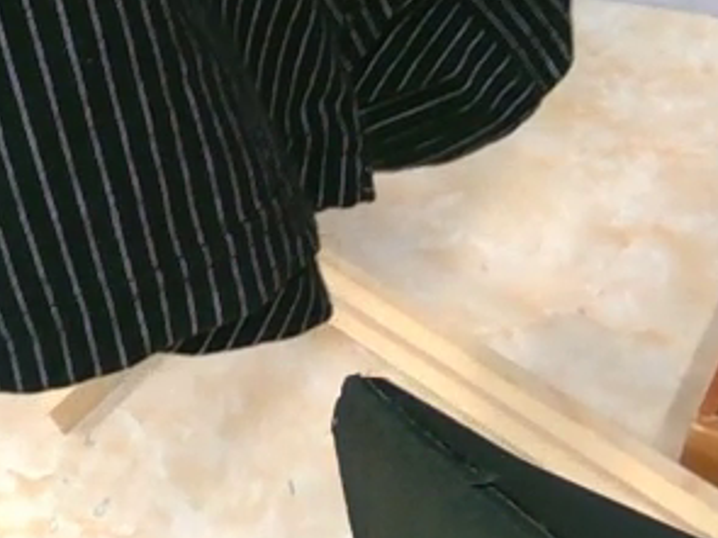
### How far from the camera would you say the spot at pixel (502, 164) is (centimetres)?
58.3 centimetres

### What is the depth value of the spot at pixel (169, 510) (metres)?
0.489 metres

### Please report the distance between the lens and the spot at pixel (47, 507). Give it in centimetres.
49.6 centimetres

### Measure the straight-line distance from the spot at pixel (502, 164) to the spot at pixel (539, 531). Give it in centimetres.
49.5 centimetres

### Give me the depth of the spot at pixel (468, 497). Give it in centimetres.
10.8 centimetres

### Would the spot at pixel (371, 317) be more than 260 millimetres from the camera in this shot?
yes

